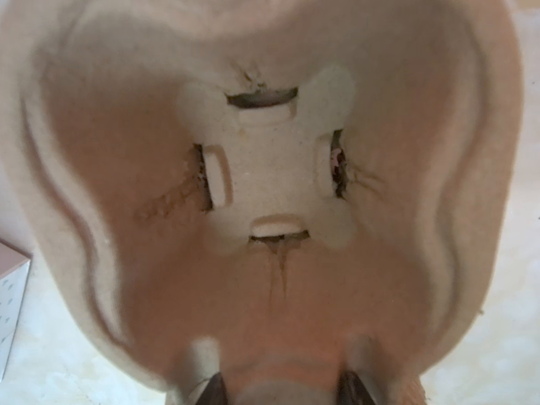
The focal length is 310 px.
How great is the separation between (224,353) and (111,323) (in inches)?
1.24

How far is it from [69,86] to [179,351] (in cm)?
6.8

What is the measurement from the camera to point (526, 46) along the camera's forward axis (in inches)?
4.56

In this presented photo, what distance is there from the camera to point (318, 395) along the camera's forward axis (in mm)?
81

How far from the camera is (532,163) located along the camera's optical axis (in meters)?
0.13

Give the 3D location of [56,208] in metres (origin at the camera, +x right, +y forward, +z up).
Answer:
(-0.047, 0.070, -0.001)

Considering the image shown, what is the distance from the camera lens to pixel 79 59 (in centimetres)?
6.4

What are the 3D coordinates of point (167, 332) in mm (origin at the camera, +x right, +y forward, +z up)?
(-30, 89, -36)

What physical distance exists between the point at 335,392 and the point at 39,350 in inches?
8.38

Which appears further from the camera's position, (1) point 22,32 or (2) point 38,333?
(2) point 38,333

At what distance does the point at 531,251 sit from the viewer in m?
0.14

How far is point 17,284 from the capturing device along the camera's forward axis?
17.6 centimetres

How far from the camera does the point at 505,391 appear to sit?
168 millimetres

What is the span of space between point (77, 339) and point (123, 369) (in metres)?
0.14

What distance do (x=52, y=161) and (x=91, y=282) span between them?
0.094 feet

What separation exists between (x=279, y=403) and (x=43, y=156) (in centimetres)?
8.1

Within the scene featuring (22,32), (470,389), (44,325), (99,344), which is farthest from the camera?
(44,325)

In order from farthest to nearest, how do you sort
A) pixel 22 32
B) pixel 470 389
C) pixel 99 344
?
pixel 470 389
pixel 99 344
pixel 22 32

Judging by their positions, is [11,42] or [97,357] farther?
[97,357]

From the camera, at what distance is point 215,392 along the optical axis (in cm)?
8.1

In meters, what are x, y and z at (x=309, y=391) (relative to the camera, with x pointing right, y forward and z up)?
(0.011, 0.082, -0.049)

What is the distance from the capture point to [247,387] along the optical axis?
84mm

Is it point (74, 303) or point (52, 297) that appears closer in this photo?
point (74, 303)
